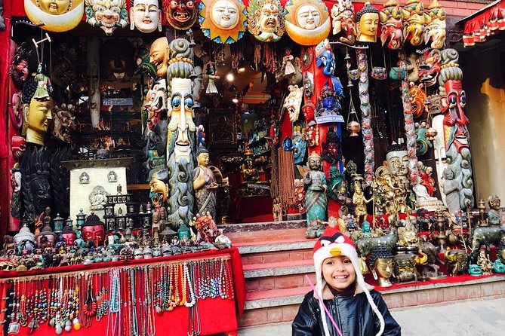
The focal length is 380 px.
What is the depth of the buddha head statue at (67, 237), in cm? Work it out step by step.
Endpoints: (68, 225), (68, 246)
Actual size ≈ 26.1 cm
Size in the image = 246 − 225 = 21 px
Distance = focal length × actual size ÷ size in the image = 380 × 26.1 ÷ 21 = 472.3 cm
